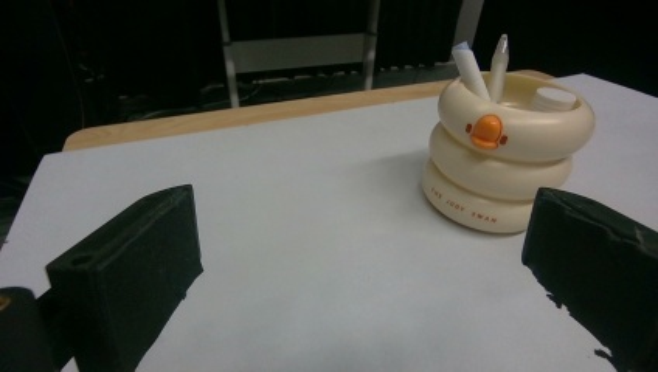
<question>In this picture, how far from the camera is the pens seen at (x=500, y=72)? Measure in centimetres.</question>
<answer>26.0 cm</answer>
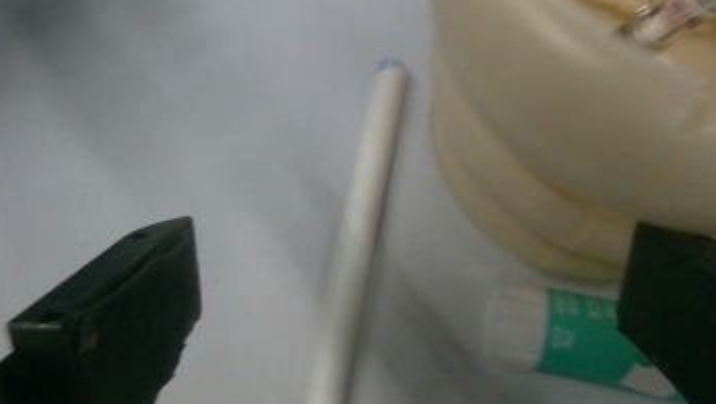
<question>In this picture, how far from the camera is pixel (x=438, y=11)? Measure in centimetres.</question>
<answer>8.7 cm</answer>
